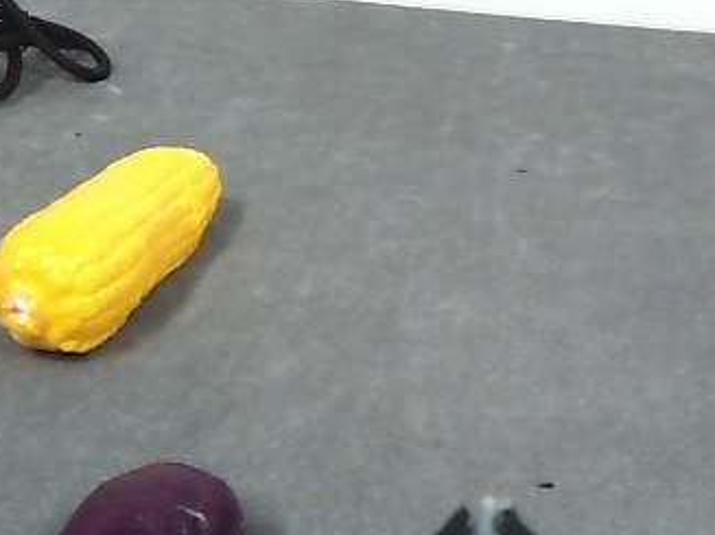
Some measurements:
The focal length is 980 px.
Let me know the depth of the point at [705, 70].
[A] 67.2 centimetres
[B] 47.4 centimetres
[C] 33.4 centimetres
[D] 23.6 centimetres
[A]

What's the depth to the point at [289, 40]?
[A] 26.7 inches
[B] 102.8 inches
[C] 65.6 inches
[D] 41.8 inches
[A]

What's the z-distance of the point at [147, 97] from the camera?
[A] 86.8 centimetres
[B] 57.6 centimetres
[B]

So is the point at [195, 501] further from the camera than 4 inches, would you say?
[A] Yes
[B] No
[A]

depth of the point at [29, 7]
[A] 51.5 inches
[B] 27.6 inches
[B]

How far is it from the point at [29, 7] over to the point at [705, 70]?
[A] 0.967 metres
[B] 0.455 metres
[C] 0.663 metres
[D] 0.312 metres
[B]

